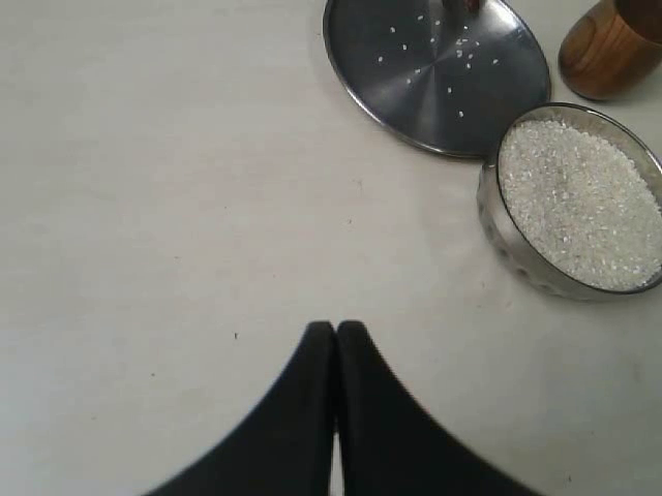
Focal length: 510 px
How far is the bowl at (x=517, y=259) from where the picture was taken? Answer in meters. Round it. 0.33 metres
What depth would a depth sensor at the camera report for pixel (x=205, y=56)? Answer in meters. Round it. 0.38 metres
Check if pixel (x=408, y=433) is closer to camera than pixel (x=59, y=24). yes
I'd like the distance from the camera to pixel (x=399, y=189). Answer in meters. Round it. 0.38 metres
